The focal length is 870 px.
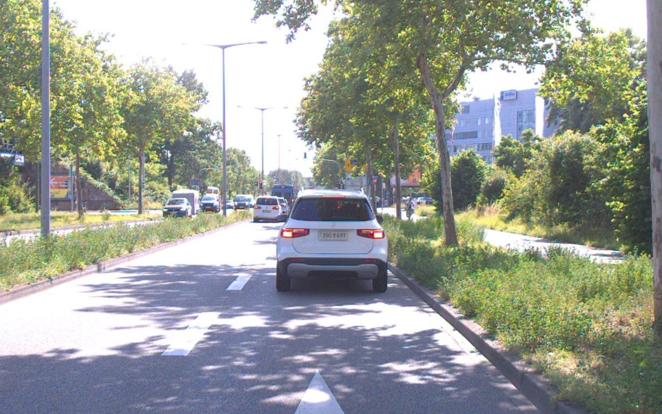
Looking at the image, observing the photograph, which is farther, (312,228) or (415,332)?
(312,228)

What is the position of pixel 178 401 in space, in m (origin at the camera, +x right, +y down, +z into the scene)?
(-1.16, 1.41, 6.64)

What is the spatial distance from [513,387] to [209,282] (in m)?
9.36

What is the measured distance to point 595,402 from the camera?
5.89 metres

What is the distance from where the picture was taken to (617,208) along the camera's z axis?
27519 mm

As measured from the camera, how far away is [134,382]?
7177 mm

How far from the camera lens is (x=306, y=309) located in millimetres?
11979

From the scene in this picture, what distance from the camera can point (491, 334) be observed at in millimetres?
8951

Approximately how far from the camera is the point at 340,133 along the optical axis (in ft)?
228

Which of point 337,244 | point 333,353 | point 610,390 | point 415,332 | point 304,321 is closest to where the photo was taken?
point 610,390

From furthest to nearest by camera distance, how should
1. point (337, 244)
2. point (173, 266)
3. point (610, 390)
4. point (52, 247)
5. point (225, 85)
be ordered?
point (225, 85) → point (173, 266) → point (52, 247) → point (337, 244) → point (610, 390)

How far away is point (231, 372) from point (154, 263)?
12.9 m

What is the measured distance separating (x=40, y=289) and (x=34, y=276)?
25cm

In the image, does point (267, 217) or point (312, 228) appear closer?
point (312, 228)

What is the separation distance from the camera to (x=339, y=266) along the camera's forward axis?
13.4 m

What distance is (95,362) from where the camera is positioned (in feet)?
26.5

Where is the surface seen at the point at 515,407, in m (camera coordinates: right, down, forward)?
(1.38, 1.43, 6.58)

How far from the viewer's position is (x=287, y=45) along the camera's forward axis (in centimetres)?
2464

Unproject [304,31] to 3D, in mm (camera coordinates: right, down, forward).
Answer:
(-753, -4724, 24685)

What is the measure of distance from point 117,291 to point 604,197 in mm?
21878

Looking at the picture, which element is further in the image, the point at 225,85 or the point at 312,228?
the point at 225,85

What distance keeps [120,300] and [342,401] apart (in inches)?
274

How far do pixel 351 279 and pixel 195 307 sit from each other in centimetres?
296
